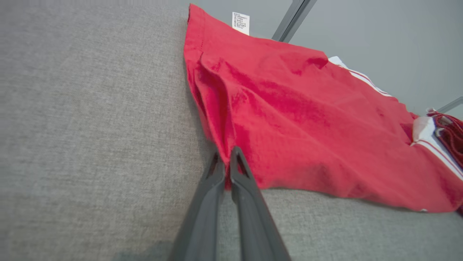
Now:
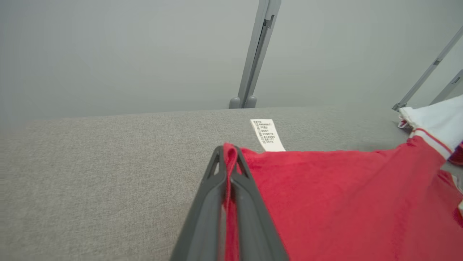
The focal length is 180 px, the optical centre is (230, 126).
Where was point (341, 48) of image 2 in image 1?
[398, 25]
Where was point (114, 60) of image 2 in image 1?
out of view
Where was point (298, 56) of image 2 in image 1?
[349, 16]
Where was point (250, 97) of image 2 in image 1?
hidden
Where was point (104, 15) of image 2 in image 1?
out of view
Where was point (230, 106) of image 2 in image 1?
hidden
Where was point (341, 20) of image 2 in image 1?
out of view
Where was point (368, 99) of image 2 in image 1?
[398, 97]
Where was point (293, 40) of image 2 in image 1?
out of view
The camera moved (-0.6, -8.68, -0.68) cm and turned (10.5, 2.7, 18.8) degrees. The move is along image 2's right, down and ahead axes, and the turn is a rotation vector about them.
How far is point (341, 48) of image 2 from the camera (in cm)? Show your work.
Match in image 1: (398, 25)
Lens distortion: too large to triangulate
Estimated depth ≈ 63.7 cm
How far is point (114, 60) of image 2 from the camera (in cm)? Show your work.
Match in image 1: out of view, so can't triangulate
Estimated depth ≈ 43.8 cm
